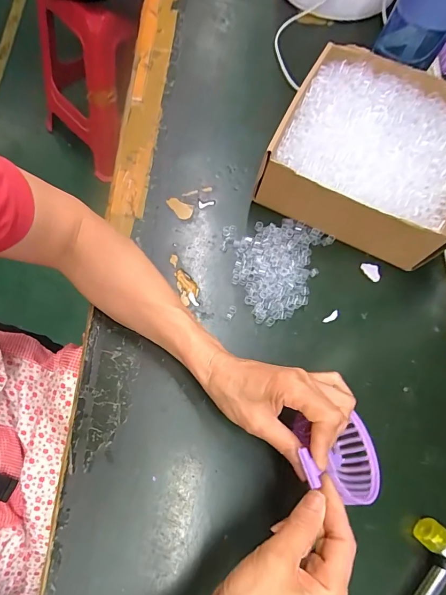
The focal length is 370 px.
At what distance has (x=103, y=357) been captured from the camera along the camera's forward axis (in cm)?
36.2

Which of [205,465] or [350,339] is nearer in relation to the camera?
[205,465]

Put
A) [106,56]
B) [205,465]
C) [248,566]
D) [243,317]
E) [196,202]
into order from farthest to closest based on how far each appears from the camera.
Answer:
[106,56], [196,202], [243,317], [205,465], [248,566]

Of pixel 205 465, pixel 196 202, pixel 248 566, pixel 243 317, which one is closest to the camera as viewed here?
pixel 248 566

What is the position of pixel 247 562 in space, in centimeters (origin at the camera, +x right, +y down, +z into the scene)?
(1.7, 18.6, 23.3)

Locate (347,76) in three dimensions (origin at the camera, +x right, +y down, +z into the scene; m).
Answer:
(0.131, -0.240, 0.497)

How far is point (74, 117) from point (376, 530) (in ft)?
4.290

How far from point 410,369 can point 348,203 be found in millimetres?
187

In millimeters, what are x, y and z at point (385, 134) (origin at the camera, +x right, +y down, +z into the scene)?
(167, -165, 471)

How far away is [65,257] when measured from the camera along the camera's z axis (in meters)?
0.332

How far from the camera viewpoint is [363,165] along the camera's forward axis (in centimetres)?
45.2

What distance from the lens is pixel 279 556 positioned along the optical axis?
229 mm

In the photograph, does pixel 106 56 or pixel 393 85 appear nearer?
pixel 393 85

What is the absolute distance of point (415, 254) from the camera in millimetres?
449

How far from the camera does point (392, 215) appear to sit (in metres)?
0.419

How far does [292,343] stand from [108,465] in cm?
23.3

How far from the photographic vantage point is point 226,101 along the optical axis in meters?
0.578

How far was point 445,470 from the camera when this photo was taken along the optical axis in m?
0.377

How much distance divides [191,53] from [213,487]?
0.588 meters

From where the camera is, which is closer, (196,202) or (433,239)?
(433,239)

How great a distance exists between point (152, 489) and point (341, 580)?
169 millimetres

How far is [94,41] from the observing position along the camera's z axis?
99.9 cm

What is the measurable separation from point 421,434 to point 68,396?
0.366 m
